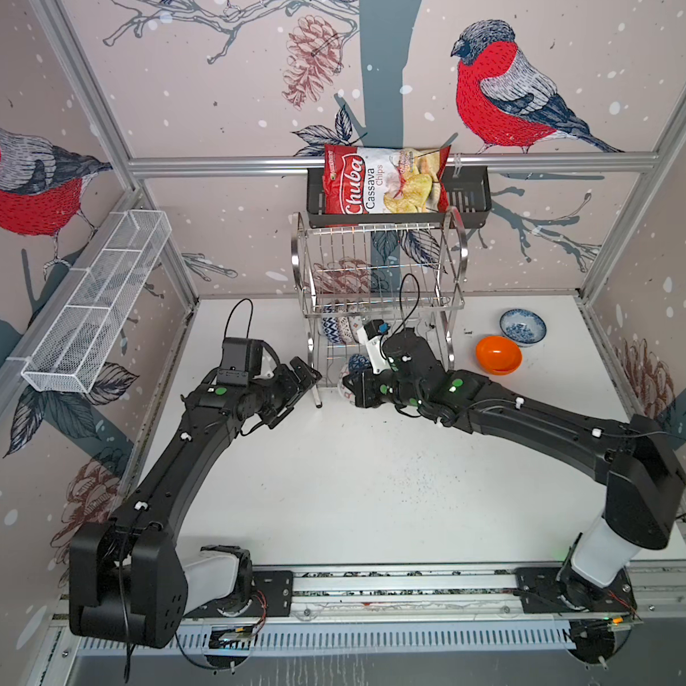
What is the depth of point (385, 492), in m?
0.869
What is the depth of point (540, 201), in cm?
106.7
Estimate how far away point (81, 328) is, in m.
0.753
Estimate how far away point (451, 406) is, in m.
0.584
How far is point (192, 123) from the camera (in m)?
0.919
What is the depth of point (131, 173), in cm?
95.5
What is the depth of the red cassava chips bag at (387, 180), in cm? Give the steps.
True size ≈ 13.7 cm
Endpoints: (387, 147), (387, 214)
Size in the image = 214 − 147 = 67 px
Focal length ≈ 420 px
Depth = focal length × true size / size in the image = 420 × 13.7 / 67 = 85.9 cm
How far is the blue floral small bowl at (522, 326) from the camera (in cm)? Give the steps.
True size ≈ 13.0 cm
Endpoints: (500, 313), (544, 338)
Size in the image = √((544 − 500)² + (338 − 313)²) = 51 px
Depth = focal length × true size / size in the image = 420 × 13.0 / 51 = 107.1 cm
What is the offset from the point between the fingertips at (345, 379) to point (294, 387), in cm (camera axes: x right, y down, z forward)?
-8.7, 0.6, -6.1
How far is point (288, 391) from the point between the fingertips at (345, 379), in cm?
11.4
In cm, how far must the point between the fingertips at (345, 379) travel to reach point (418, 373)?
22.1
